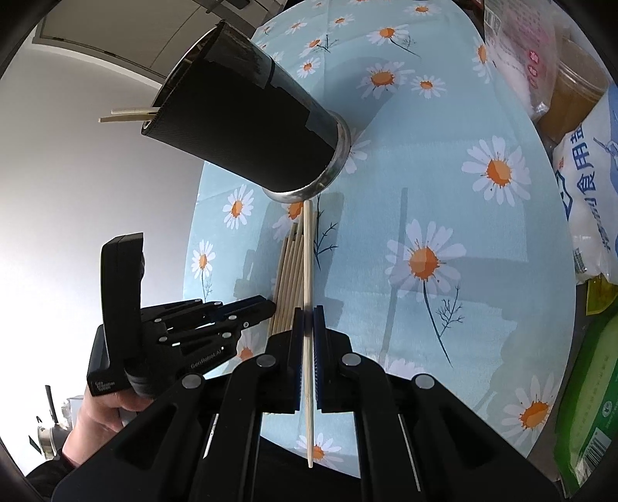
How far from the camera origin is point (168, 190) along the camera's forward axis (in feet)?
4.117

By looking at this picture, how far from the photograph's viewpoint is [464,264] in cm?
14.2

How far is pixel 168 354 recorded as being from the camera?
13.0cm

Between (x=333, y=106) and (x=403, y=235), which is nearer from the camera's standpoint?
(x=403, y=235)

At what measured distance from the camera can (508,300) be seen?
0.118 m

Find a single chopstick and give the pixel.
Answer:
[308,263]

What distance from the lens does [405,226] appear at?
0.173 metres

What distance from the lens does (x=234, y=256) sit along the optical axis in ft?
0.935

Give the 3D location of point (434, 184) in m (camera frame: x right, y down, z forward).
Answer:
(0.101, -0.057, 0.162)

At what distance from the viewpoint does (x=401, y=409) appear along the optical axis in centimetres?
6.4

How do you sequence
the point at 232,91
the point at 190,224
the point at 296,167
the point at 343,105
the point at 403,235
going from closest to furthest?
1. the point at 232,91
2. the point at 403,235
3. the point at 296,167
4. the point at 343,105
5. the point at 190,224

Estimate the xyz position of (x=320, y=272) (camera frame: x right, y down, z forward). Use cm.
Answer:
(1.2, 1.4, 21.2)

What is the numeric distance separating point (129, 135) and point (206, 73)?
145.7cm

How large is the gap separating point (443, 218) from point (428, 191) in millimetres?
26

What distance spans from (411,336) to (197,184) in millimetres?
1614

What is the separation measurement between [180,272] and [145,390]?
1.406 meters

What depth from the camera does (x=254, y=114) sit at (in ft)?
0.453

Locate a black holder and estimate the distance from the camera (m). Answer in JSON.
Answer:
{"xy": [247, 128], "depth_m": 0.144}

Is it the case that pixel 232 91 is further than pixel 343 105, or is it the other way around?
pixel 343 105
